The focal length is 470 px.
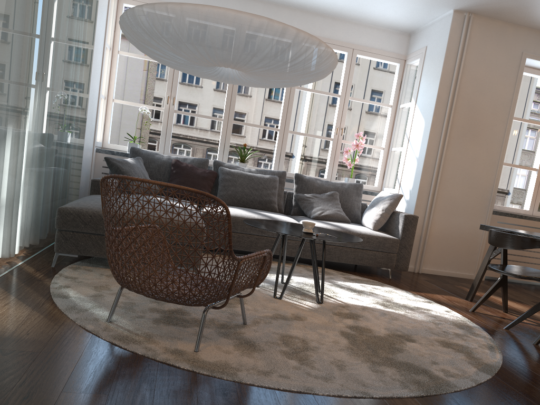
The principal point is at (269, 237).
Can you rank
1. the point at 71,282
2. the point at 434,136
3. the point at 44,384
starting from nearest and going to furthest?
the point at 44,384, the point at 71,282, the point at 434,136

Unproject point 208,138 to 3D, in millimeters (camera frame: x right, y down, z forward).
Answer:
(-7824, -12626, 59390)

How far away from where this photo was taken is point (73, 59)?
11.9 feet

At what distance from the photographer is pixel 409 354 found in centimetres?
243

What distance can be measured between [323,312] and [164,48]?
6.30 ft

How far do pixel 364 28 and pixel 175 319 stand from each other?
4688mm

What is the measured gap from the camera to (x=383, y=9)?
5.11 m

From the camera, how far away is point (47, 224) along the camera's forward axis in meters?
3.52

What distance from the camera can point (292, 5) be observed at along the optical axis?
5.43 meters

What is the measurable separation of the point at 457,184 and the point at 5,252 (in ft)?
14.5

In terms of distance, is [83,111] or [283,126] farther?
[283,126]

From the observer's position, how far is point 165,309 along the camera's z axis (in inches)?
99.7

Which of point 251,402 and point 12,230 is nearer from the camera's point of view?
point 251,402

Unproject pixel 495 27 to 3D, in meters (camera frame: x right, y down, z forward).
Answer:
(2.40, -2.23, 4.95)

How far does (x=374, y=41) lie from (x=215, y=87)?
5602 cm

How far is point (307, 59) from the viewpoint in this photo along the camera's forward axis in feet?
9.25

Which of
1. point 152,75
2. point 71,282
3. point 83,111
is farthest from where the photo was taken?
point 152,75

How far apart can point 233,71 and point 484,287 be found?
348 centimetres

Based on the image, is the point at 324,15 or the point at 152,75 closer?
the point at 324,15

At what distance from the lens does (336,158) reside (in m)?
5.84

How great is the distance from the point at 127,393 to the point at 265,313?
1226mm

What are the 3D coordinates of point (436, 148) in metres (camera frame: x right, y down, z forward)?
(1.80, -0.96, 5.05)

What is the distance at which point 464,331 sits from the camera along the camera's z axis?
3.03 metres
